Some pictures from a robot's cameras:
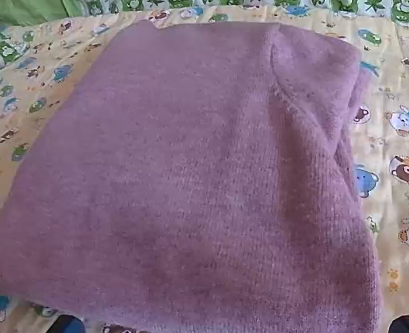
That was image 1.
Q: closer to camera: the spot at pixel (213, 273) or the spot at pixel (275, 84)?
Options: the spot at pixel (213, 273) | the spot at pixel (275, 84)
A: the spot at pixel (213, 273)
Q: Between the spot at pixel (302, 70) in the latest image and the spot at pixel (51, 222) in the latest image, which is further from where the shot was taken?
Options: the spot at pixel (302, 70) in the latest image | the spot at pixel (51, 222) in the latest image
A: the spot at pixel (302, 70) in the latest image
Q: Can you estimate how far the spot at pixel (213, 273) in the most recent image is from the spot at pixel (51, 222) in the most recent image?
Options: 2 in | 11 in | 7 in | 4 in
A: 4 in
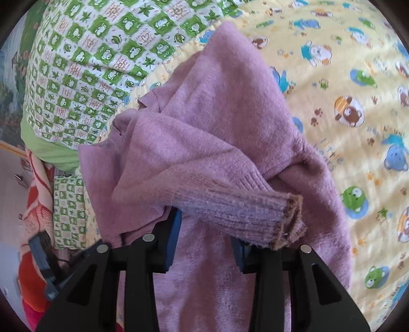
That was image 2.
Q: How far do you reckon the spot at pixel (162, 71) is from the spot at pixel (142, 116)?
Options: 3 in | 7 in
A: 7 in
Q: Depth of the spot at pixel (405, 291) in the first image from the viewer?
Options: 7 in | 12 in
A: 7 in
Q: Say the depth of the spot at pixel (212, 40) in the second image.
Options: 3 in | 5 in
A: 5 in
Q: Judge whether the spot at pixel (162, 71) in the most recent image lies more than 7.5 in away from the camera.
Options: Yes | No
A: Yes
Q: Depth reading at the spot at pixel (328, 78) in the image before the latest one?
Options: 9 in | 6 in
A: 9 in
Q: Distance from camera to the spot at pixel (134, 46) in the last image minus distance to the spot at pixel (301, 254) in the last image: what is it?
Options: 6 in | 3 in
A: 6 in
